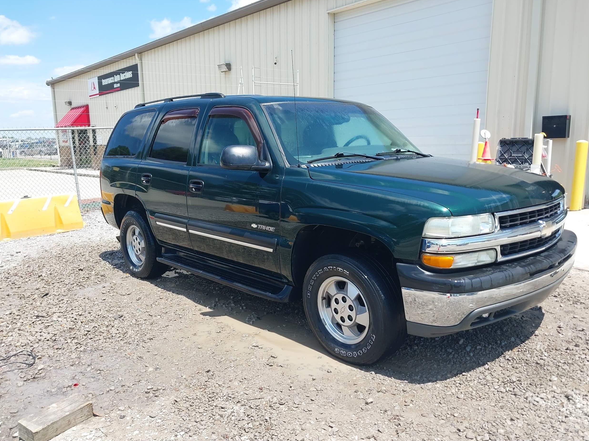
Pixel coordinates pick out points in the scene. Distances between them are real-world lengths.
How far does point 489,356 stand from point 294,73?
1173cm

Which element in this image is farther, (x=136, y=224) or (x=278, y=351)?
(x=136, y=224)

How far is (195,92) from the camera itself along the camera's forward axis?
17806 mm

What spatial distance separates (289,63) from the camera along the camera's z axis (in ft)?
44.0

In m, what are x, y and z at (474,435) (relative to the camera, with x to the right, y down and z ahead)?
(1.01, 1.20, 2.63)

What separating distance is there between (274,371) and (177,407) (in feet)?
2.44

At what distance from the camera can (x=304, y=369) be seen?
3440 millimetres

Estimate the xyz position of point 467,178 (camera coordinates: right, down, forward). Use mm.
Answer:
(1222, -298, 3347)

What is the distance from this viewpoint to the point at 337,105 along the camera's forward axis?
14.8 ft

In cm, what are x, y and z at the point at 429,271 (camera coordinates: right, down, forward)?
(83, 31, 292)

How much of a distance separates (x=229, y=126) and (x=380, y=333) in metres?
2.33

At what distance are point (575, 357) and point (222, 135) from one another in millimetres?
3389

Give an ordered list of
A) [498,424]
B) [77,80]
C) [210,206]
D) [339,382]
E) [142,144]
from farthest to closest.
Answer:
[77,80] > [142,144] > [210,206] > [339,382] > [498,424]

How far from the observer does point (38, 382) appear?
3420mm

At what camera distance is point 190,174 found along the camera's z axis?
460 centimetres

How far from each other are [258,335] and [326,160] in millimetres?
1601

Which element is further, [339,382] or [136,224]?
[136,224]

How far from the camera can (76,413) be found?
9.50 ft

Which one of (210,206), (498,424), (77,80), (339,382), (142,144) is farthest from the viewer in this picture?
(77,80)

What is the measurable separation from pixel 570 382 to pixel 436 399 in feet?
3.02

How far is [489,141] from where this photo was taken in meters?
9.08

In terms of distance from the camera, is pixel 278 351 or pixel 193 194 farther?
pixel 193 194

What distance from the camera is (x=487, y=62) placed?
901 centimetres
